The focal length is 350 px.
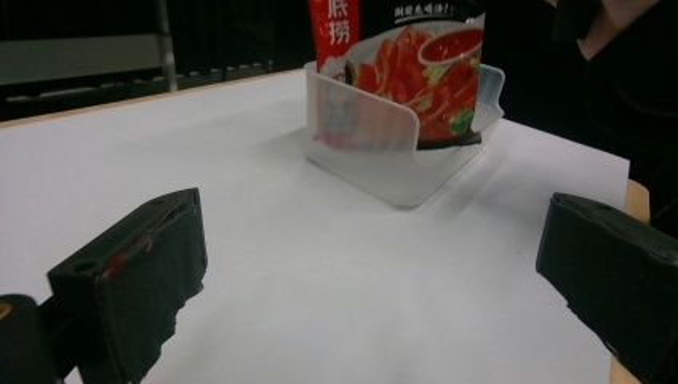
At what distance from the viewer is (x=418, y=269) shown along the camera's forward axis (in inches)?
9.83

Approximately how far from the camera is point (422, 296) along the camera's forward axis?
9.05 inches

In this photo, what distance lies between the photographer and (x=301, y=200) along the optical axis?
0.299 meters

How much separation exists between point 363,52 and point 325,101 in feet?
0.176

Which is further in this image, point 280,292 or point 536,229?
point 536,229

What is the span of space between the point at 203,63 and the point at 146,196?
8.213ft

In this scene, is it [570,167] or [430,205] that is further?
[570,167]

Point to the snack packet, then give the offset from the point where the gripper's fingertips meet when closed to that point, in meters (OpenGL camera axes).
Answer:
[400, 72], offset (0.043, 0.110, -0.184)

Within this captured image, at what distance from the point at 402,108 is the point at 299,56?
1388mm

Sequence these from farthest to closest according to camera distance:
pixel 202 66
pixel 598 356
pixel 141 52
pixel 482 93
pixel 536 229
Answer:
pixel 202 66
pixel 141 52
pixel 482 93
pixel 536 229
pixel 598 356

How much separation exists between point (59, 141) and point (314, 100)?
0.243 m

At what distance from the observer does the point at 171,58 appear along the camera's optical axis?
5.609 ft

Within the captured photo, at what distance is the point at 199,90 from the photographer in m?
0.478

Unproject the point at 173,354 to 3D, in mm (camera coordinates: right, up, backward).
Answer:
(-85, -83, -176)

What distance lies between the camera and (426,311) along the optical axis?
221mm

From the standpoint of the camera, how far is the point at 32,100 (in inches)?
68.44

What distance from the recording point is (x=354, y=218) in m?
0.288

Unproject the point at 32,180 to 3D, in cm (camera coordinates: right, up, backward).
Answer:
(-24.2, 1.0, -27.2)
